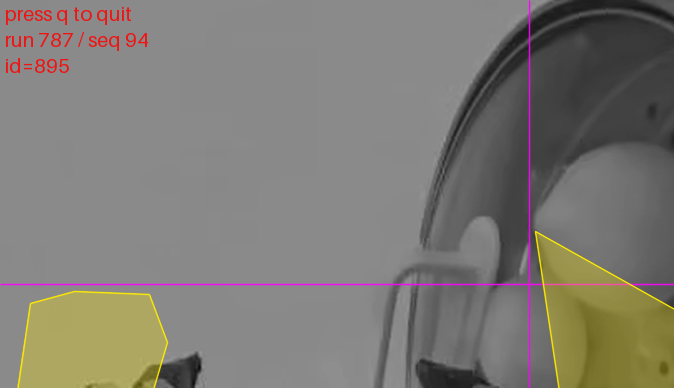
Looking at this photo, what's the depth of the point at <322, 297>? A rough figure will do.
That's 545 millimetres.
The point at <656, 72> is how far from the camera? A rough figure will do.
I'd say 275 millimetres.
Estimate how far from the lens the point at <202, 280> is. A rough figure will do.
It's 518 millimetres away.
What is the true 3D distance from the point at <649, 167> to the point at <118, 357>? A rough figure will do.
About 469 millimetres apart.
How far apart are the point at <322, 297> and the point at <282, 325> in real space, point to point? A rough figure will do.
Roughly 49 millimetres.
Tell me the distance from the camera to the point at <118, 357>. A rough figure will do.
About 514 millimetres.
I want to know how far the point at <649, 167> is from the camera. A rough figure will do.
Around 265 millimetres.
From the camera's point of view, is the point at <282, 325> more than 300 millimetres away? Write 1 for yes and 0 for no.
1
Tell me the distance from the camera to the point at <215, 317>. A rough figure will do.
The camera is 524 millimetres from the point at <215, 317>.
